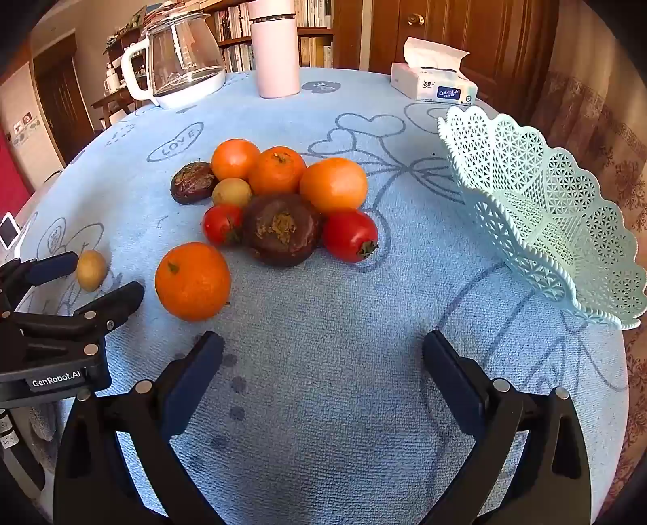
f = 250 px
### Which of pixel <365, 143> and pixel <356, 474> is at the greater distance from the camera?
pixel <365, 143>

### From where this photo was taken, how far away is pixel <368, 61> (cm)? Roughly is fine. Say it as you would aloud.
eighty-eight centimetres

### Which lies at the greater depth: pixel <419, 420> or pixel <254, 264>?
pixel <254, 264>

### Say the depth of pixel <380, 104>. I need it in cm. Roughly is fine. Say it as you would aloud.
twenty-seven centimetres

